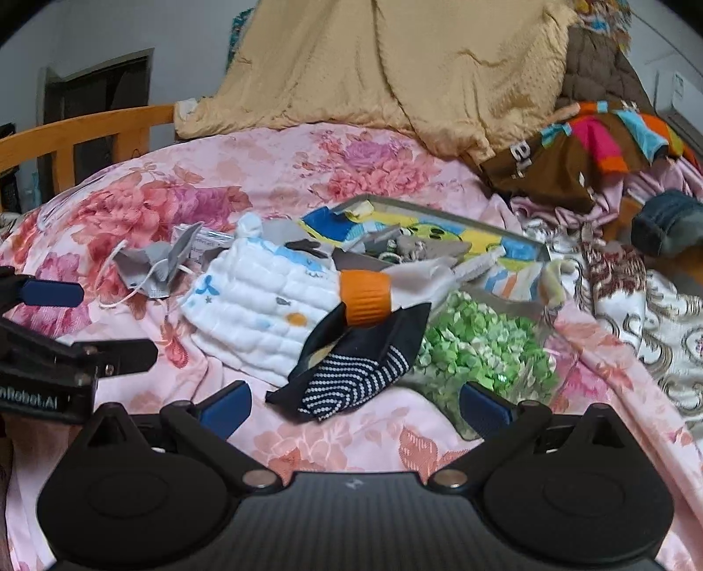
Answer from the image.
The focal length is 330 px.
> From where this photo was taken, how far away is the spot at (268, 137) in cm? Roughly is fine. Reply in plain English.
About 73 centimetres from the camera.
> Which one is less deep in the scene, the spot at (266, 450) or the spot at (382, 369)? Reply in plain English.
It looks like the spot at (266, 450) is nearer.
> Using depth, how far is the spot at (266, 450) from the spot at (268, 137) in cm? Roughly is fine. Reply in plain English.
roughly 77 centimetres
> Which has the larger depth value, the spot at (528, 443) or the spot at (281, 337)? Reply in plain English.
Farther: the spot at (281, 337)
